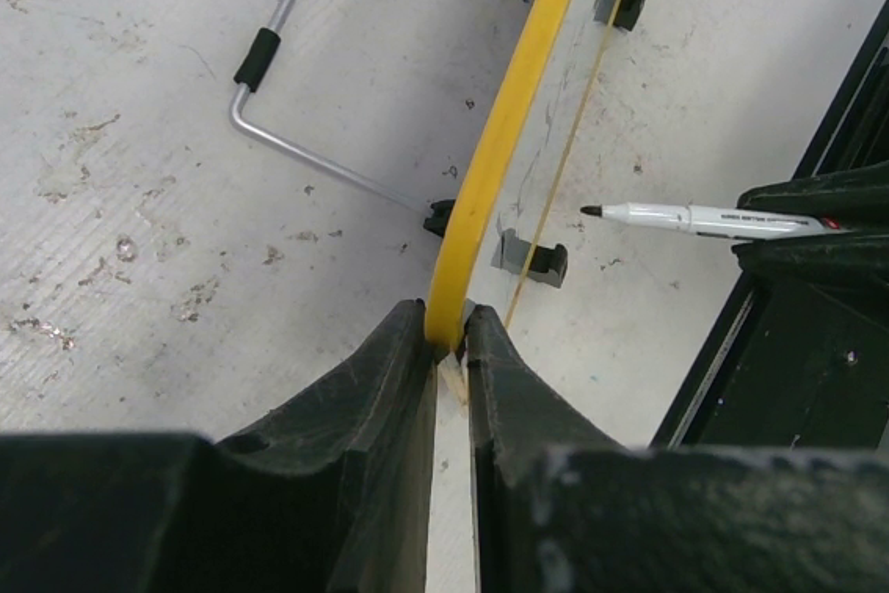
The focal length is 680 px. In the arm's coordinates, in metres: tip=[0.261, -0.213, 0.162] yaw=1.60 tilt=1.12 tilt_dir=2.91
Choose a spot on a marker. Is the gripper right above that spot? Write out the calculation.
Marker: pixel (698, 220)
Where the gripper would land: (288, 335)
Error right in the image ~ 0.103 m
Error up in the image ~ 0.037 m
Image right, in the arm's axes = (cos(yaw), sin(yaw)) = (cos(1.60), sin(1.60)) = (-0.029, 1.000)
Image up, in the arm's axes = (-sin(yaw), cos(yaw)) = (-1.000, -0.029)
Move = error right * image right + error up * image up = 0.103 * (-0.029, 1.000) + 0.037 * (-1.000, -0.029) = (-0.040, 0.102) m
Target = tip + move = (0.261, -0.213) + (-0.040, 0.102) = (0.221, -0.111) m
Distance to move = sqrt((-0.040)**2 + 0.102**2) = 0.110 m
Lined up (within 0.02 m)? 0.110 >= 0.02, so no
